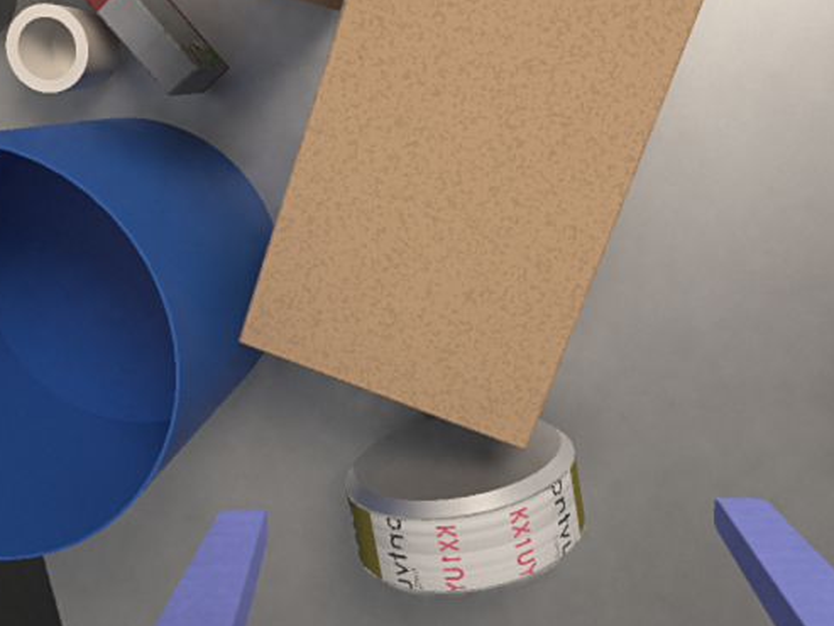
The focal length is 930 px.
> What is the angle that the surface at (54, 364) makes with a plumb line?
90 degrees
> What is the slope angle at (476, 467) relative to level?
90 degrees
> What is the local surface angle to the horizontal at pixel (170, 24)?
89 degrees
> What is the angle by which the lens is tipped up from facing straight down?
17 degrees
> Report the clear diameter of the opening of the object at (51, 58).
1 in
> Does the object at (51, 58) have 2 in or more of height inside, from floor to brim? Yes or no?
No
